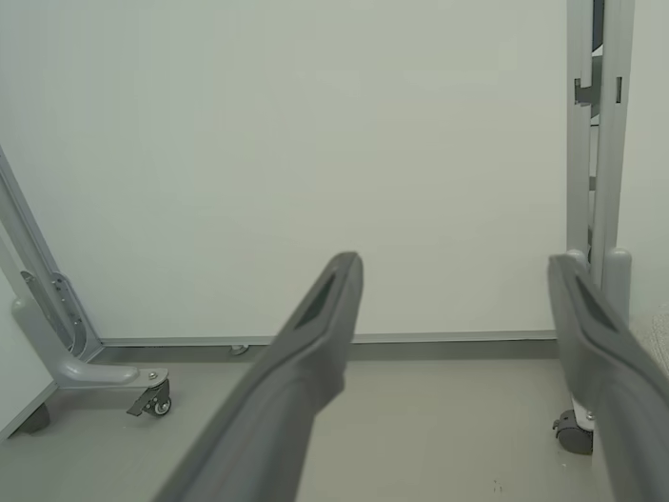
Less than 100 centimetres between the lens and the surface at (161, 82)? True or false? true
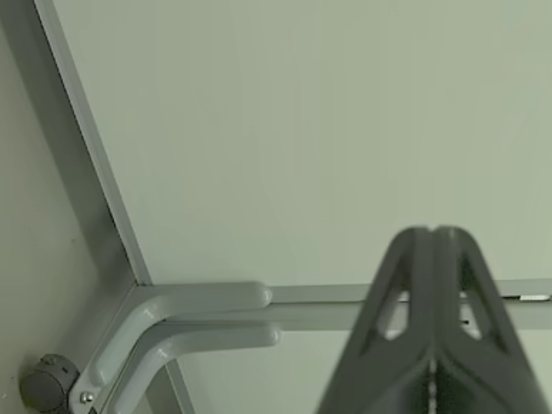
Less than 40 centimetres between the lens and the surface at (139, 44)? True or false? false
